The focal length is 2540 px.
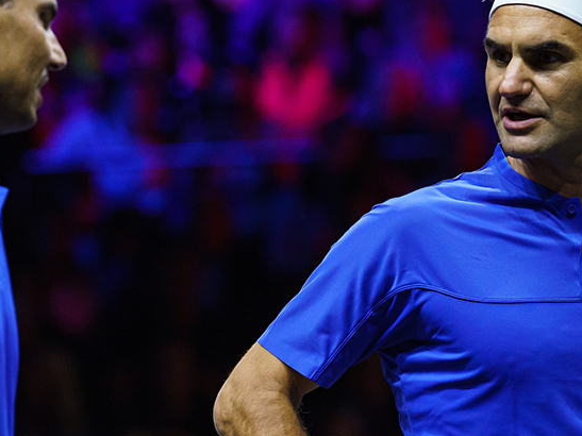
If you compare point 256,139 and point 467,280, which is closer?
point 467,280

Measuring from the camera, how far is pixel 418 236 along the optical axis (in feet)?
16.1

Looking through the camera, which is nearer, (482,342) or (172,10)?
(482,342)

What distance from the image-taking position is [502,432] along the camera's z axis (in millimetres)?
4698

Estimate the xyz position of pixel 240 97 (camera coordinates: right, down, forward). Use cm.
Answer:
(-34, -81, 1710)

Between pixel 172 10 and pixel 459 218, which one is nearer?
pixel 459 218

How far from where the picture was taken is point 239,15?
1741cm

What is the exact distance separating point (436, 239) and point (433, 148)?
1211cm

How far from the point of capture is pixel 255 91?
17.1 meters

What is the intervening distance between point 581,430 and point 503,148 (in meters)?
0.75

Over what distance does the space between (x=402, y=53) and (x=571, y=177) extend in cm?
1169

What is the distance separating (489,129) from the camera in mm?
16202

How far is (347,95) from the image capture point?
16.9 metres

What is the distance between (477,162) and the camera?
1609 centimetres

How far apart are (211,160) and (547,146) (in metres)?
12.5

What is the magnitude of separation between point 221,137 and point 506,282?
12.5 metres

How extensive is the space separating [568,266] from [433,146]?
12.1 metres

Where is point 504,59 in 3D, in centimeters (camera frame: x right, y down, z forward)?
(43, -32, 518)

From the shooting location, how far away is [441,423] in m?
4.86

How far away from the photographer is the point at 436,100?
55.0ft

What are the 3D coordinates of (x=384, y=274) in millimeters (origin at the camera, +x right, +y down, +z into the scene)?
(179, 109, 4877)
